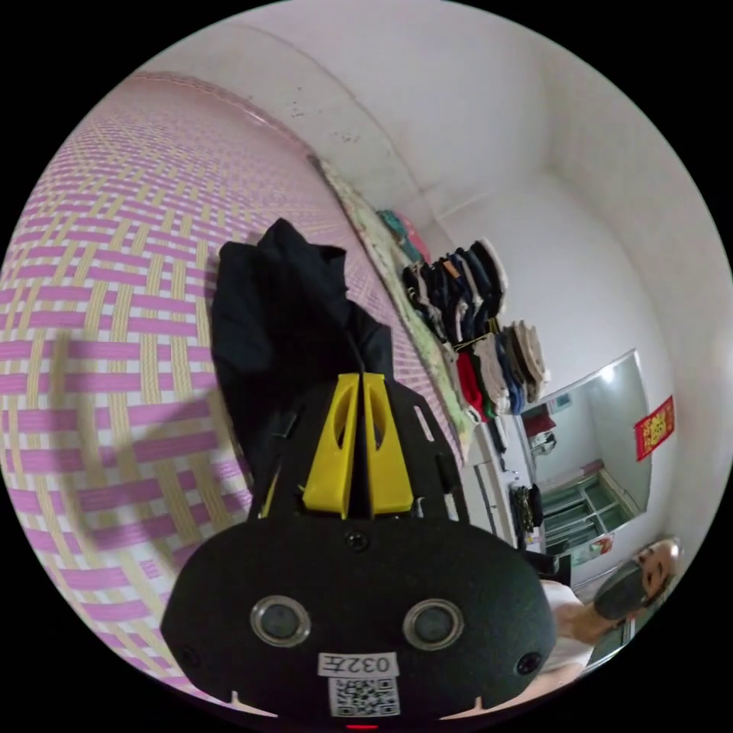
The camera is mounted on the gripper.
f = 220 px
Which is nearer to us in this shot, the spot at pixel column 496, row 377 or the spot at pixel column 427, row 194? spot at pixel column 496, row 377
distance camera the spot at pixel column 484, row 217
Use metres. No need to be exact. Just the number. 1.49
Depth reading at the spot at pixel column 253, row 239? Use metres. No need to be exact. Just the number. 0.27
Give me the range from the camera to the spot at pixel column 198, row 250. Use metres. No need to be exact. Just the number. 0.18
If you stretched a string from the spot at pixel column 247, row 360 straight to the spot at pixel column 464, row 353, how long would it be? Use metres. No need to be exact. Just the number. 0.80
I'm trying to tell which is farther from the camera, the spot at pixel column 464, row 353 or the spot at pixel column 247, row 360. spot at pixel column 464, row 353
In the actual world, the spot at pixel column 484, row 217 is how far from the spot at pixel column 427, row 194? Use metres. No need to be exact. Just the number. 0.58
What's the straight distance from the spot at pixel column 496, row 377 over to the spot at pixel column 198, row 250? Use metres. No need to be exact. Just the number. 0.85
